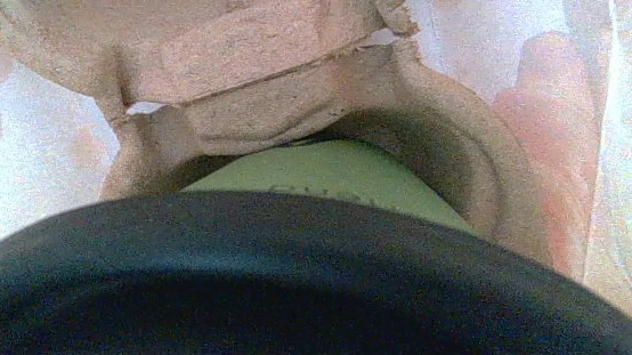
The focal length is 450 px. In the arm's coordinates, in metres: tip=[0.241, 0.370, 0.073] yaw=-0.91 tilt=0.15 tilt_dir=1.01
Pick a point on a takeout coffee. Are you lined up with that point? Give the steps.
Takeout coffee: pixel (243, 306)
Spot straight below the gripper: (281, 195)
Gap right in the image ≈ -0.002 m
Gap up in the image ≈ 0.027 m (as if seen from straight overhead; perspective puts the point's pixel below the landing spot)
Image right, in the arm's axes = (cos(yaw), sin(yaw)) = (cos(-0.91), sin(-0.91)) = (0.614, -0.790)
Image up, in the arm's axes = (-sin(yaw), cos(yaw)) = (0.790, 0.614)
Move = gap right · image right + gap up · image up = -0.002 · (0.614, -0.790) + 0.027 · (0.790, 0.614) = (0.020, 0.018) m
Goal = tip + move = (0.241, 0.370) + (0.020, 0.018) = (0.261, 0.388) m
Length of the move = √(0.020² + 0.018²) = 0.027 m
Lined up (within 0.02 m)? 0.027 ≥ 0.02, so no
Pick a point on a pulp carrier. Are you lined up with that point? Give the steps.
Pulp carrier: pixel (243, 45)
Spot straight below the gripper: (281, 195)
Gap right in the image ≈ -0.007 m
Gap up in the image ≈ 0.053 m
Image right, in the arm's axes = (cos(yaw), sin(yaw)) = (cos(-0.91), sin(-0.91)) = (0.614, -0.790)
Image up, in the arm's axes = (-sin(yaw), cos(yaw)) = (0.790, 0.614)
Move = gap right · image right + gap up · image up = -0.007 · (0.614, -0.790) + 0.053 · (0.790, 0.614) = (0.038, 0.038) m
Goal = tip + move = (0.241, 0.370) + (0.038, 0.038) = (0.279, 0.408) m
Length of the move = √(0.038² + 0.038²) = 0.054 m
Lined up (within 0.02 m)? 0.054 ≥ 0.02, so no
